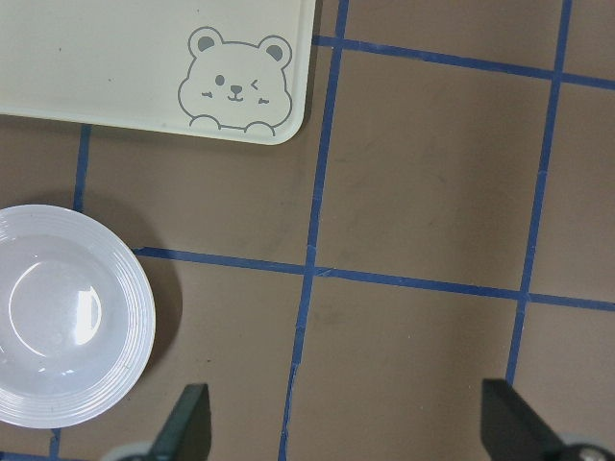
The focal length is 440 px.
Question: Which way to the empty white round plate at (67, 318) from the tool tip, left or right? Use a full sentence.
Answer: With respect to the fingers, the empty white round plate at (67, 318) is located on the left.

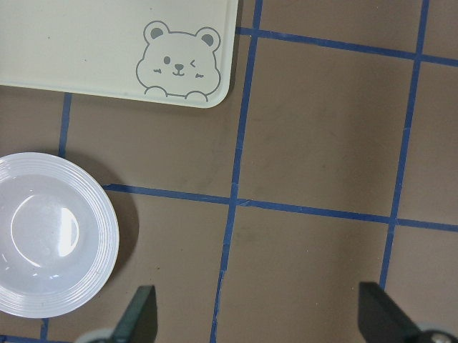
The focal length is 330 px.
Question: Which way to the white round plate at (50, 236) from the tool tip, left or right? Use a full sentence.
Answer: With respect to the fingers, the white round plate at (50, 236) is located on the left.

